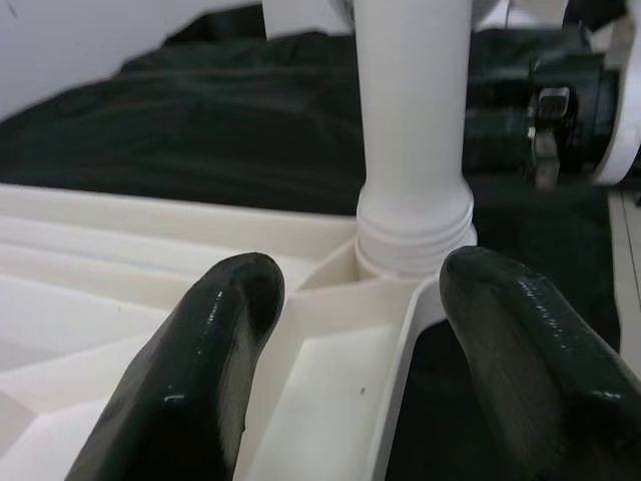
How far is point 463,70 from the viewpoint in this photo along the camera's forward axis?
16.6cm

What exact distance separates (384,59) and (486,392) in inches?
5.15

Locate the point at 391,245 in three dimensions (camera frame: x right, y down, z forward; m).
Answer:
(0.034, 0.002, 0.214)

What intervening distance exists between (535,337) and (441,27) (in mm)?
129

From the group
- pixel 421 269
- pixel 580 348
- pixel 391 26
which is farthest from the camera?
pixel 421 269

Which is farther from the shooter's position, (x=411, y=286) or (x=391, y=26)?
(x=411, y=286)

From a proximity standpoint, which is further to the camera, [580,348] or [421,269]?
[421,269]

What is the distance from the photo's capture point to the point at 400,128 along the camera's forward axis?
0.176 meters

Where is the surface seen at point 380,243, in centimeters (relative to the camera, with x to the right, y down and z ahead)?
(2.9, 0.1, 21.8)

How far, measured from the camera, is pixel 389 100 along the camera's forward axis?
6.69 inches

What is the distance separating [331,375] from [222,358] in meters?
0.152

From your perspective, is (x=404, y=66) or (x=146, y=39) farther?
(x=146, y=39)

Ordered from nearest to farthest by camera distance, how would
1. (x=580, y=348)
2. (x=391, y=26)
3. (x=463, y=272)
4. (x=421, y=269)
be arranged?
(x=580, y=348), (x=463, y=272), (x=391, y=26), (x=421, y=269)

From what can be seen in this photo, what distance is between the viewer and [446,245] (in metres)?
0.209

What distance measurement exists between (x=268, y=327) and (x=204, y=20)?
930 mm

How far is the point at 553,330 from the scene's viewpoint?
0.063 meters

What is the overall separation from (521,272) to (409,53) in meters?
0.110

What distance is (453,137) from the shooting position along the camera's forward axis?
7.14 inches

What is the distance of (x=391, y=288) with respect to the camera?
0.717ft

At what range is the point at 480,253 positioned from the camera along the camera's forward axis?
92mm

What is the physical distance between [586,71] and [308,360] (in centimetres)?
19.5

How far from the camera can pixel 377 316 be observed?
0.221 metres

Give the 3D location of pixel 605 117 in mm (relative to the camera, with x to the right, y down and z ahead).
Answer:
(130, -57, 192)
